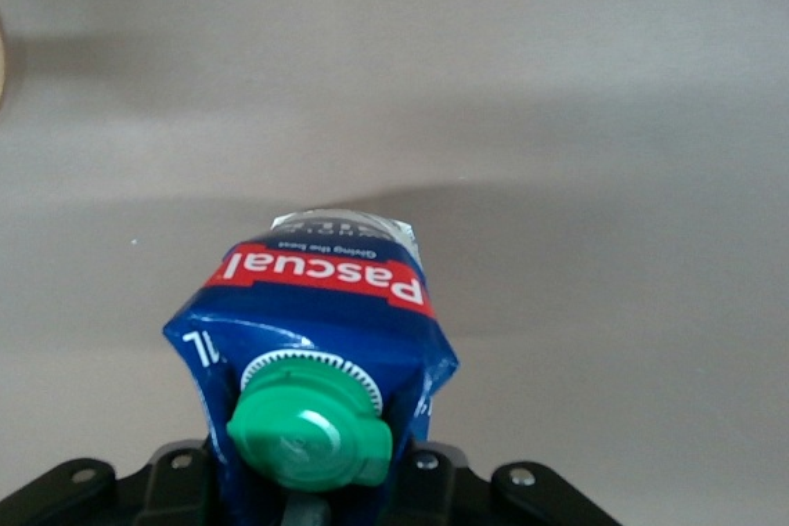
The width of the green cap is 3.6 centimeters.
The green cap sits 11.5 centimeters from the camera.
